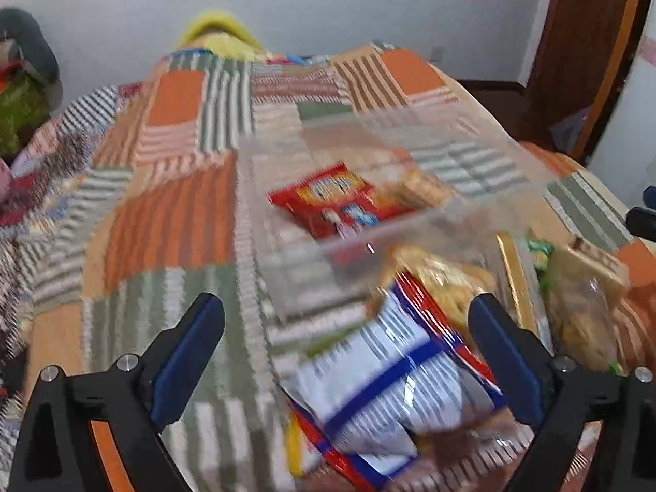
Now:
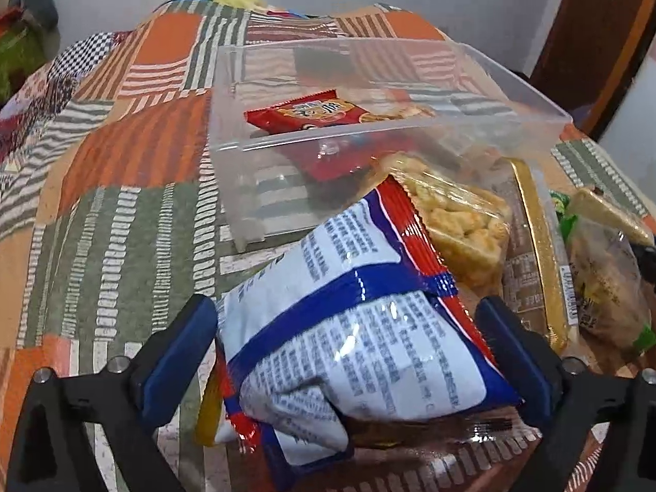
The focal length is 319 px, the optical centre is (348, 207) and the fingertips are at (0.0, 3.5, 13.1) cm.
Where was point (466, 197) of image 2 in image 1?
[460, 277]
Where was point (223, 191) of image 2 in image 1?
[262, 269]
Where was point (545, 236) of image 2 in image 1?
[526, 298]
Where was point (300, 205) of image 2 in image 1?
[327, 280]
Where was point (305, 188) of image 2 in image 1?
[328, 263]
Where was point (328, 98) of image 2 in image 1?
[339, 173]
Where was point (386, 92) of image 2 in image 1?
[390, 153]
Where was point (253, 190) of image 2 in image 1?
[287, 267]
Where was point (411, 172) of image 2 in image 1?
[417, 262]
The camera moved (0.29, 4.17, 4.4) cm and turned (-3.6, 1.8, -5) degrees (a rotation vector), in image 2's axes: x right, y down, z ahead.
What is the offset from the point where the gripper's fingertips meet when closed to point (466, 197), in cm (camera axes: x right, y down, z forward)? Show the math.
Match in image 1: (460, 277)
Lens distortion: too large to triangulate
Estimated depth ≈ 14.7 cm
Right of the camera ≈ 5.7 cm
Down from the camera ≈ -0.5 cm
From the fingertips = (right, down, depth) − fingertips = (5.7, -0.5, 14.7) − (0.0, 3.5, 13.1) = (5.7, -4.0, 1.6) cm
Is that point where the fingertips would close? no
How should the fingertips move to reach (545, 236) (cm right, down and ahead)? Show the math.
Match in image 1: (526, 298)
Lens distortion: too large to triangulate
Estimated depth ≈ 14.2 cm
Right of the camera ≈ 10.2 cm
Down from the camera ≈ 1.5 cm
From the fingertips = (right, down, depth) − fingertips = (10.2, 1.5, 14.2) − (0.0, 3.5, 13.1) = (10.2, -2.0, 1.1) cm
Is that point where the fingertips would close? no
